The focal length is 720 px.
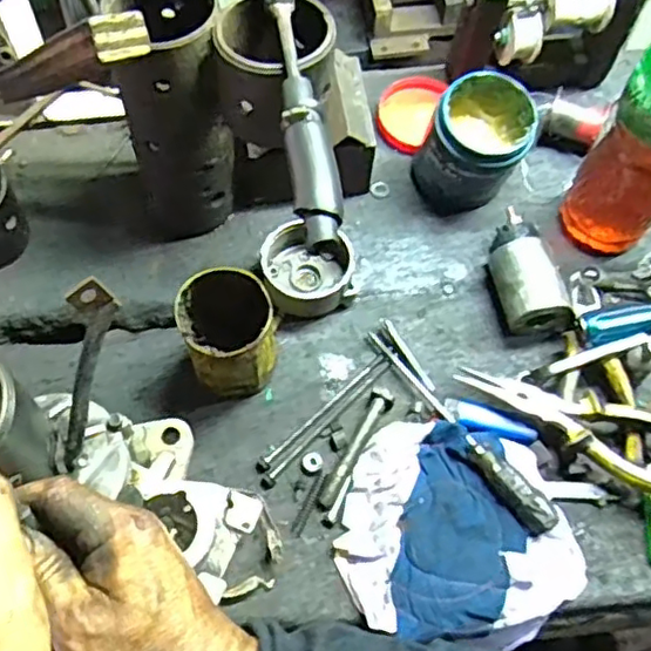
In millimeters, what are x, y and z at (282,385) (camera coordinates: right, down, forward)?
(-39, 53, 636)

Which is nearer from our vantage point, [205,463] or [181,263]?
[205,463]

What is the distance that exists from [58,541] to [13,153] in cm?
50.0

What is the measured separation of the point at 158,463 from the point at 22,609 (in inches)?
8.71

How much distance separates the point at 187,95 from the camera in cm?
54.2

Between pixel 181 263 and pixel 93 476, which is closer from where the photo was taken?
pixel 93 476

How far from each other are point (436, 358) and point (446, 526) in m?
0.15

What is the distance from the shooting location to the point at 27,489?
1.110ft

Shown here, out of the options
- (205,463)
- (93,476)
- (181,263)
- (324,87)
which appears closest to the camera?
(93,476)

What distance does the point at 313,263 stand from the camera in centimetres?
66.8

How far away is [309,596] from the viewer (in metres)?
0.56

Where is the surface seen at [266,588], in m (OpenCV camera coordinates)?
(-0.045, 0.199, 0.550)

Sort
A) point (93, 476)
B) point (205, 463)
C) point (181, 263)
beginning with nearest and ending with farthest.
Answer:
point (93, 476) → point (205, 463) → point (181, 263)

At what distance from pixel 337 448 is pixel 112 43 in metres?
0.39

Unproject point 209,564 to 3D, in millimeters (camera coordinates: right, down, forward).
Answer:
(-65, 134, 402)

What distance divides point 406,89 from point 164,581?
564 mm

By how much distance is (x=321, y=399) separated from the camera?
62.1cm

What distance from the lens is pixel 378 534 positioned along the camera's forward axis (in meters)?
0.58

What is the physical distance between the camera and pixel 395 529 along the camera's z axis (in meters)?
0.58

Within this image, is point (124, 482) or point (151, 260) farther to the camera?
point (151, 260)

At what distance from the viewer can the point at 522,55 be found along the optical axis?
2.311 ft

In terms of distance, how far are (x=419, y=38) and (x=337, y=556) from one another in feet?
2.24

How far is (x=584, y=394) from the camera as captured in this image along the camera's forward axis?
0.61 m
